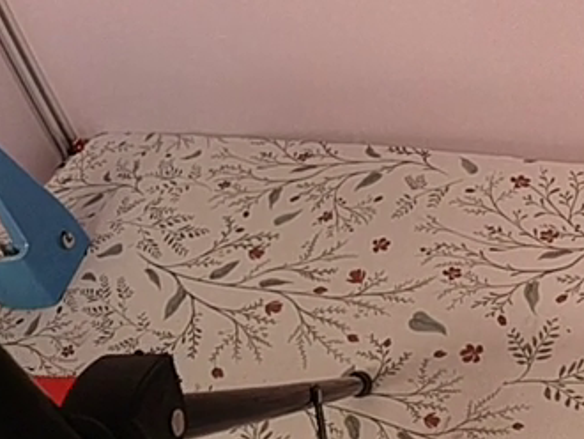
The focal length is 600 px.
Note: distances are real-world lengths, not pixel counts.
A straight line from the spot at pixel (184, 55) to the spot at pixel (52, 278) would be 30 cm long.
The spot at pixel (80, 432) is at a depth of 11 cm.
Measured from the camera, the spot at pixel (517, 27) is 48 cm away.
The distance from the spot at pixel (280, 236) to the spot at pixel (80, 432) is 46 cm.
The distance from the camera to the spot at pixel (280, 236) is 57 cm.
As far as I can tell, the spot at pixel (69, 300) is 59 cm from the camera.
Seen from the camera, the spot at pixel (57, 206) lies at a depth of 61 cm.
The depth of the spot at pixel (52, 278) is 58 cm.
